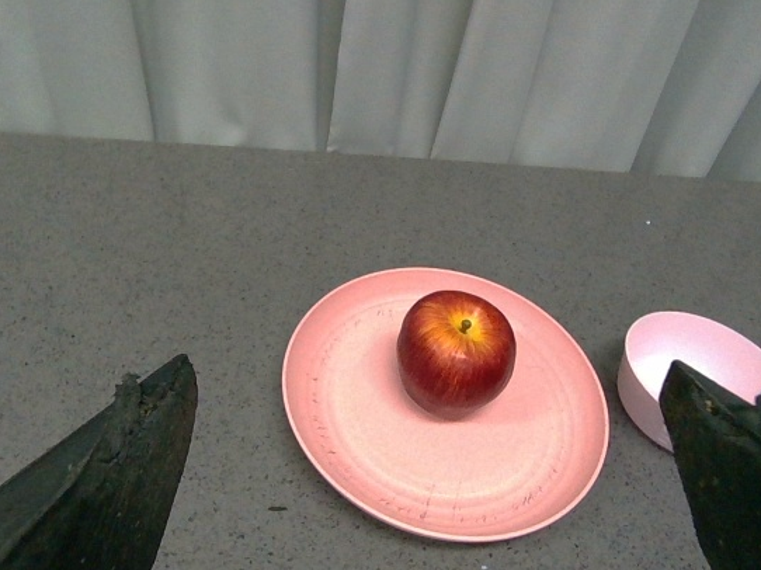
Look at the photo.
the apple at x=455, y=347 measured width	7.5 centimetres
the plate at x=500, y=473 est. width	22.0 centimetres
